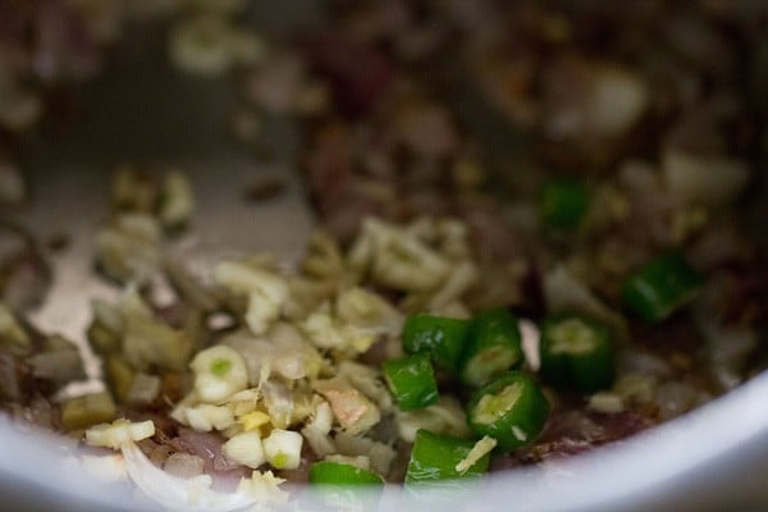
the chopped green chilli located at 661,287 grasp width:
8 millimeters
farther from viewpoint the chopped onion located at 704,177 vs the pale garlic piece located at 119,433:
the chopped onion
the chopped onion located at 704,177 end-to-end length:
12 millimeters
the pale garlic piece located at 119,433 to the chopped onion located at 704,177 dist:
98 millimeters
